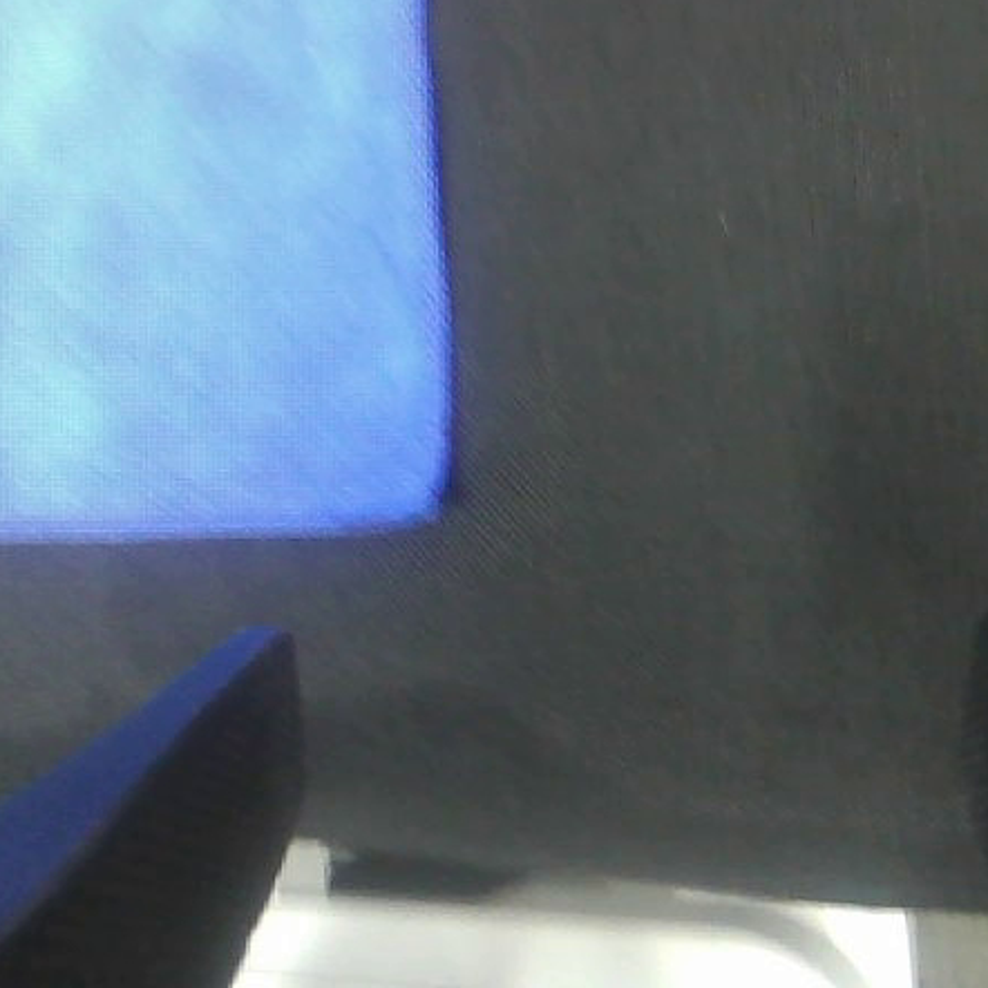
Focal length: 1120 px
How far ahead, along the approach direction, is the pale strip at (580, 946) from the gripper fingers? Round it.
5 inches.

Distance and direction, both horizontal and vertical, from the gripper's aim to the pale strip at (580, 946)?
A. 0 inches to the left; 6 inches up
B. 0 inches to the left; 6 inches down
B. 0 inches to the left; 6 inches down

